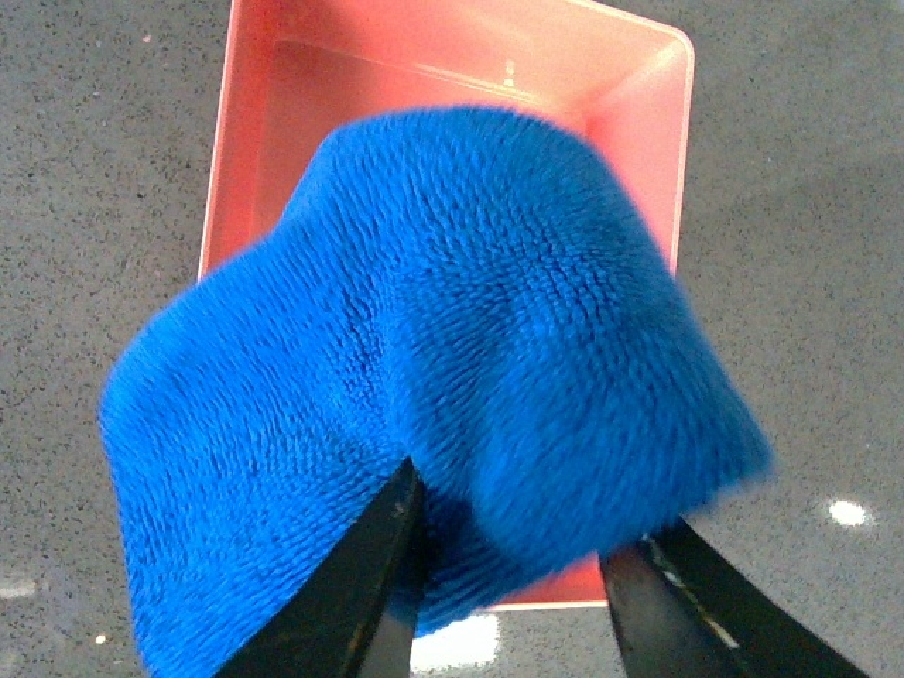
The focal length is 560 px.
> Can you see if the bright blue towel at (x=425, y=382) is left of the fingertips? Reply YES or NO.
YES
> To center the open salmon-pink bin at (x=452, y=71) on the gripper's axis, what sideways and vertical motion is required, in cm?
left: 0.9 cm, then up: 4.3 cm
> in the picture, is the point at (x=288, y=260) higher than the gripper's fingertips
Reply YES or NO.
YES
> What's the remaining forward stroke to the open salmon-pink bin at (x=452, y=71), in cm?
32.5 cm
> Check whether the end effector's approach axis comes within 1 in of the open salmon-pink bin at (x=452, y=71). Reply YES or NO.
NO
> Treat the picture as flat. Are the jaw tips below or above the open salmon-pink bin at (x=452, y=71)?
below
